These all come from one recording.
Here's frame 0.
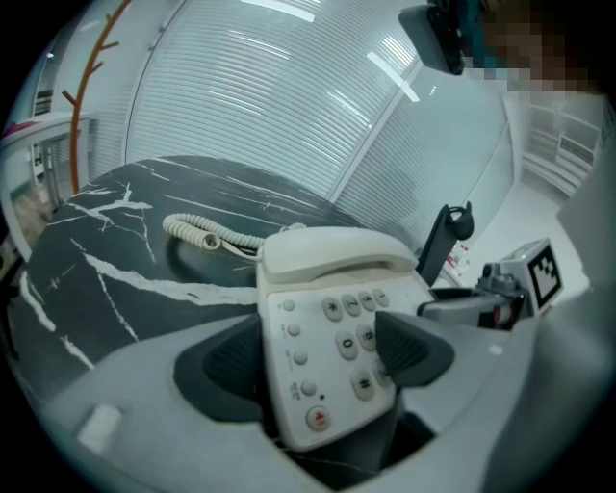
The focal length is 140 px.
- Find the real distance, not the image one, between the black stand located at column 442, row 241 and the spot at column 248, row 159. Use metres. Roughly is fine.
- ~0.96 meters.
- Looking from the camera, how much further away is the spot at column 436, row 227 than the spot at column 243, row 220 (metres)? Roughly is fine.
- ~0.32 meters.
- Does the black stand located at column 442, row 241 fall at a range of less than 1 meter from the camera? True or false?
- True.
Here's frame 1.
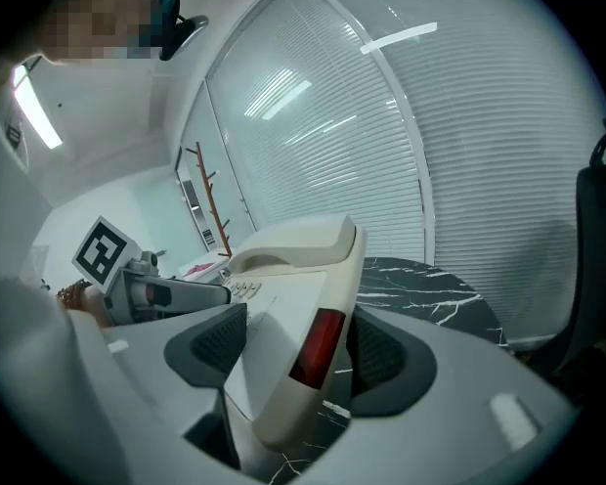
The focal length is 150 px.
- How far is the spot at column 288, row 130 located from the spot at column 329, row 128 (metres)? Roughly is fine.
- ~0.22 meters.
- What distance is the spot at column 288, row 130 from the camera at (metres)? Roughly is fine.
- ~0.61 meters.
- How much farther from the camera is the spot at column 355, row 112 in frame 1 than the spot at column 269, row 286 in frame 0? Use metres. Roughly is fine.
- 0.33 meters.
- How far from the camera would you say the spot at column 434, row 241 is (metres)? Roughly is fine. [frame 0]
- ~0.54 meters.
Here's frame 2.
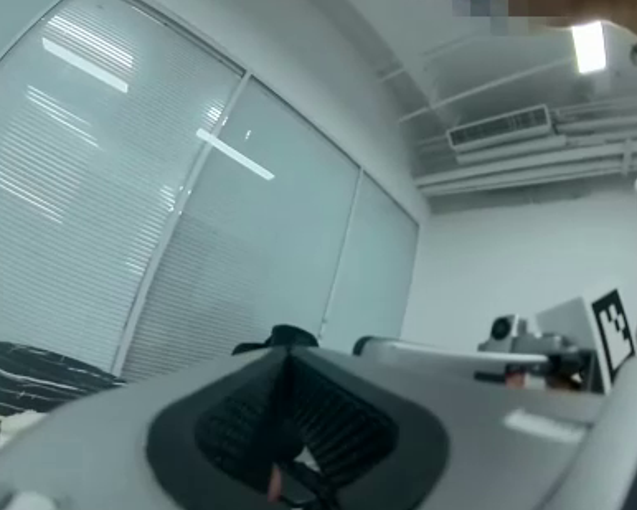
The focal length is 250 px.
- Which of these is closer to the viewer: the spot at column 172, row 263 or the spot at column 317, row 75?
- The spot at column 172, row 263.
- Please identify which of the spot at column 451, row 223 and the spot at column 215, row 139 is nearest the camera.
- The spot at column 215, row 139.
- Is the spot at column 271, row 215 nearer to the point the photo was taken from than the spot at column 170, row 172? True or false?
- False.
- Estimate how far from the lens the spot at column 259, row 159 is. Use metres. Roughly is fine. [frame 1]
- ~0.79 meters.
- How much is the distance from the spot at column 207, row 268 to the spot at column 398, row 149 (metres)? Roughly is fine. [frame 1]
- ~1.48 meters.
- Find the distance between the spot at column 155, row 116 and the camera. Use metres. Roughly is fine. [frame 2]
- ~0.86 meters.
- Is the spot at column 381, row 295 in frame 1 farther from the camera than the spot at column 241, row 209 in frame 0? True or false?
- True.
